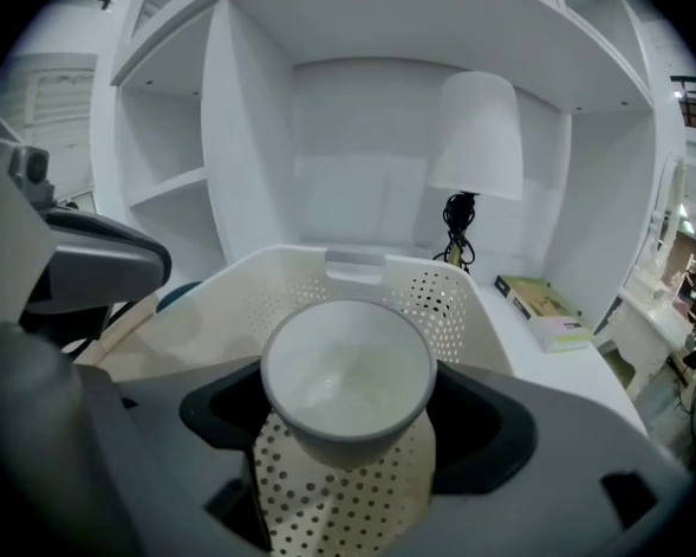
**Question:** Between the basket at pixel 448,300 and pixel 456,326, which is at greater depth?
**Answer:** the basket at pixel 448,300

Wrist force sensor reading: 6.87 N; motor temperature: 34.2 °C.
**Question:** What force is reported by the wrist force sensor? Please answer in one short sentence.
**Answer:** The wrist force sensor reports 6.87 N.

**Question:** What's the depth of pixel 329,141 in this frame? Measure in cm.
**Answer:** approximately 32.9 cm

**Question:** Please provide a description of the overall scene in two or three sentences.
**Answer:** A gripper holds a white cup above a cream-coloured plastic basket with perforated sides. Behind the basket is a white shelving unit, in front of which stand a table lamp with a white shade and, to the right, a small printed box. Parts of a wider room are visible at the left and right edges of the image.

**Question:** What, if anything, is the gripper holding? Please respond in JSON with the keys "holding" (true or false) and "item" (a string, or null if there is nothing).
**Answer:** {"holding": true, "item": "white cup"}

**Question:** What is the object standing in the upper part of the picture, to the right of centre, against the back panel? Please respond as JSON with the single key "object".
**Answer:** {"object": "table lamp"}

